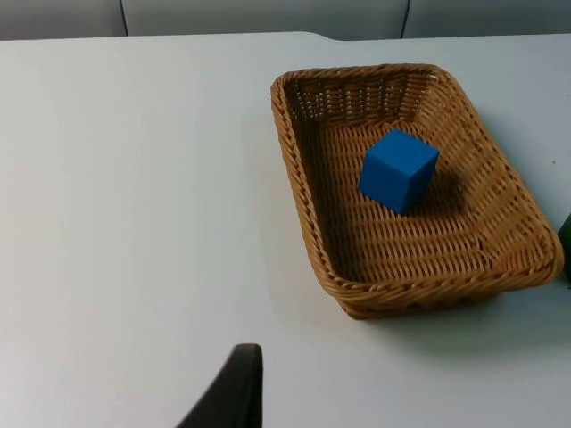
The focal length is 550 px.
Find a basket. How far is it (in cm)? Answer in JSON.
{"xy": [476, 240], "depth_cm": 51.3}
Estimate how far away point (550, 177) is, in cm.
59.2
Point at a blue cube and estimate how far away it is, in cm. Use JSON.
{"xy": [399, 165], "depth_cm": 50.1}
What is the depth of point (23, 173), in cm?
56.8
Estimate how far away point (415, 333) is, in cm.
45.9
